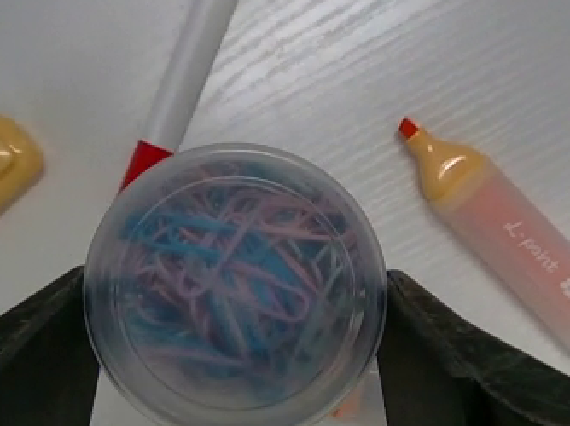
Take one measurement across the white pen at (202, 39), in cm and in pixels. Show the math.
True size ≈ 1.4 cm
Opposite edges: (180, 30), (219, 46)
Size in pixels = sqrt((219 - 180)^2 + (46 - 30)^2) = 42 px
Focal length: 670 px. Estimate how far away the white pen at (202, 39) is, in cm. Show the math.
Distance = focal length * true size / size in pixels = 670 * 1.4 / 42 = 22.3 cm
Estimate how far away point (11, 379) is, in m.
0.094
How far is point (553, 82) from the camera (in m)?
0.218
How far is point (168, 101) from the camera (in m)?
0.216
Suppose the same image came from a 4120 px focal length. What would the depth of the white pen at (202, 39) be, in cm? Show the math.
Distance = focal length * true size / size in pixels = 4120 * 1.4 / 42 = 137.3 cm
